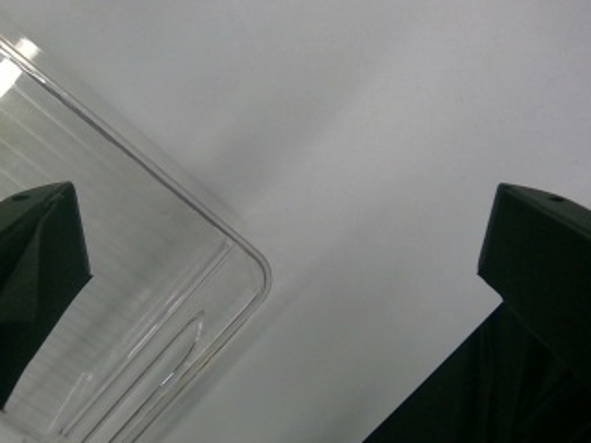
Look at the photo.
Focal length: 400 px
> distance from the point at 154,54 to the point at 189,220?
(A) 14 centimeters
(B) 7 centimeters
B
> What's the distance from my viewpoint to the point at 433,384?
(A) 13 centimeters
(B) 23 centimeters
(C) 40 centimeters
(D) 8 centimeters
B
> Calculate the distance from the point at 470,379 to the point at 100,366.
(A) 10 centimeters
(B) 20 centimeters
B
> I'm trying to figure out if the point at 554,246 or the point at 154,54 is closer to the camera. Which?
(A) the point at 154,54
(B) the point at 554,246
B
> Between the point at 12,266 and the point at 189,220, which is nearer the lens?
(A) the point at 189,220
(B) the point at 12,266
B
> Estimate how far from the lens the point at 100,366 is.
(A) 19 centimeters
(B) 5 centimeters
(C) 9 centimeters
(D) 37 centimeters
A
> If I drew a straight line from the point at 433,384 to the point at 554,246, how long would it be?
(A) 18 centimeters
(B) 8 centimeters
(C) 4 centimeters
A
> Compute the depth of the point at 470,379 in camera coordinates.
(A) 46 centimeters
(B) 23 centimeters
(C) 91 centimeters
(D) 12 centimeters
B
